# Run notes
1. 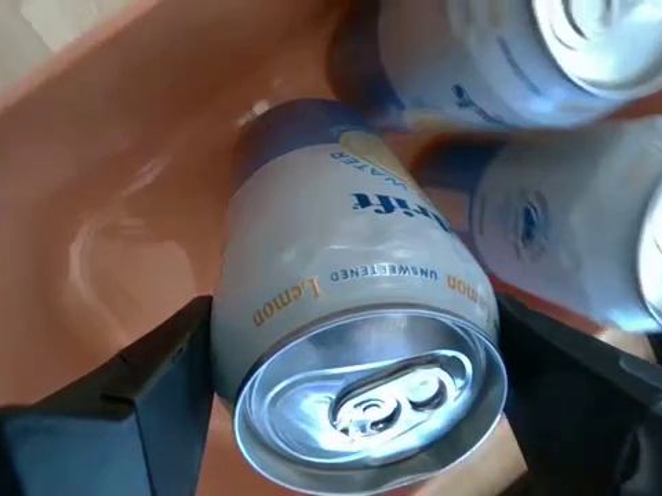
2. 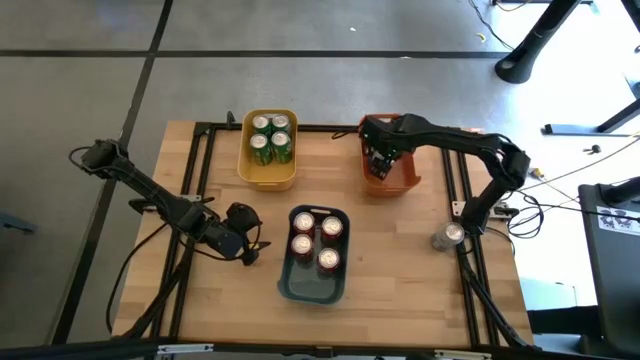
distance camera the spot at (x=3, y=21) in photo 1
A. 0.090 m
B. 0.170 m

B.

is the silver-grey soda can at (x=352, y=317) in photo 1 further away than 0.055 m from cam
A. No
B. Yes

B.

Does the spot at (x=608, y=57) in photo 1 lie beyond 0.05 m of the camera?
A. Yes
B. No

A.

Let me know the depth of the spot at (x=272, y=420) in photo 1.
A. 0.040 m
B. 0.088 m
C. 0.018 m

B.

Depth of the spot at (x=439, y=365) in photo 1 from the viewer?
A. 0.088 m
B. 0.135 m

A.

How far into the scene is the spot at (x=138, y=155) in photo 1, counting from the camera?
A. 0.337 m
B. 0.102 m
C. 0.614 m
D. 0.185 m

D.

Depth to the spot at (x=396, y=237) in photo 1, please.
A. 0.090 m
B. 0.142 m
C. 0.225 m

A.

